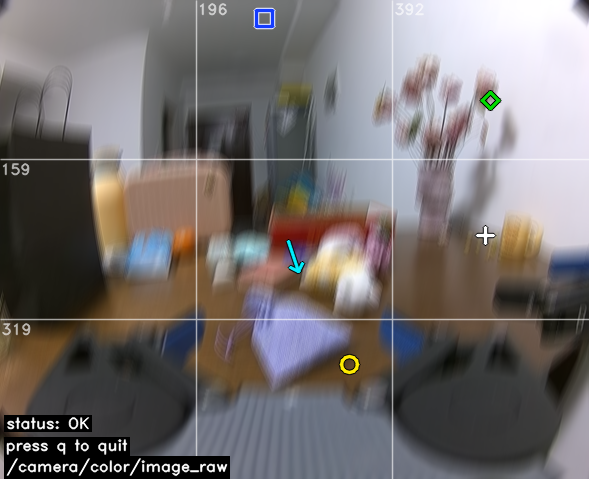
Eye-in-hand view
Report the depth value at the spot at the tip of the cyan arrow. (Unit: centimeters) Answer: 50.7 cm
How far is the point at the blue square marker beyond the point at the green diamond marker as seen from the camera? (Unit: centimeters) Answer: 152.3 cm
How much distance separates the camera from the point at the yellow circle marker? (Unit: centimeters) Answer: 26.8 cm
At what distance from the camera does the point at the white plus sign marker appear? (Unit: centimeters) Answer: 77.1 cm
